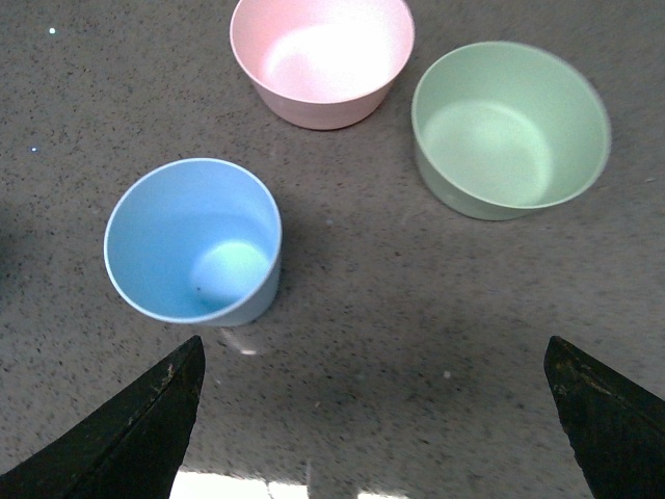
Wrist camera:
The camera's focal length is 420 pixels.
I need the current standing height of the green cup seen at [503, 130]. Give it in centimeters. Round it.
I'd say 5cm.
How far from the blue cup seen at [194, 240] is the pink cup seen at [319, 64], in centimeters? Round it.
Approximately 17cm.
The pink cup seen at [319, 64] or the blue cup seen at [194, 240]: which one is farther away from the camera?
The pink cup is the farther one.
